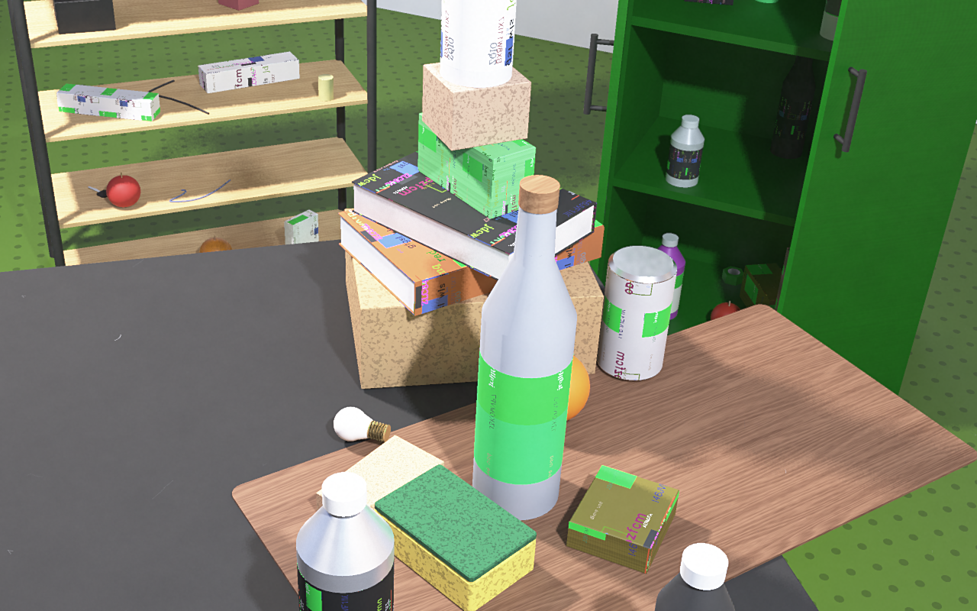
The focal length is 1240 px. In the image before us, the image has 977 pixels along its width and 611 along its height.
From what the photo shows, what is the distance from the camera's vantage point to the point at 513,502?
104.7 centimetres

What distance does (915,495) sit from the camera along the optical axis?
204.5 cm

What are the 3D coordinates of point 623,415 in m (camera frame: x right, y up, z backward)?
(0.129, -0.105, -1.186)

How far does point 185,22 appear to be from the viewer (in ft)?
7.25

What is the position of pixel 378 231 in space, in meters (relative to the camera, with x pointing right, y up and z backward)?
(-0.106, 0.072, -1.201)

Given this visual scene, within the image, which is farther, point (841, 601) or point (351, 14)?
point (351, 14)

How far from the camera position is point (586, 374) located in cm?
115.5

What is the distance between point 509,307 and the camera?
0.96 metres

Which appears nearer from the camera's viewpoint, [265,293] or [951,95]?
[265,293]

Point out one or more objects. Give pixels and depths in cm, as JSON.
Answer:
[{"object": "box", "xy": [475, 110], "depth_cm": 112.6}, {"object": "bottle", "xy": [525, 365], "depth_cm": 96.9}]

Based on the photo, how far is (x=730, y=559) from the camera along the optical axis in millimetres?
1031

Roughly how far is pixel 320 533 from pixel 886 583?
4.196ft

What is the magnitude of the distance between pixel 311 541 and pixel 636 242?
1.82 meters

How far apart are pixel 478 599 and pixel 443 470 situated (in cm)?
12.6

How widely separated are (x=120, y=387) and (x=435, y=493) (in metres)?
0.36

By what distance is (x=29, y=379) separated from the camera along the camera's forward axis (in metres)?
1.19

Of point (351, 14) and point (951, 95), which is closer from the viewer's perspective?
point (951, 95)

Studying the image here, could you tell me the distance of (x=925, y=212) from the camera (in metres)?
2.01
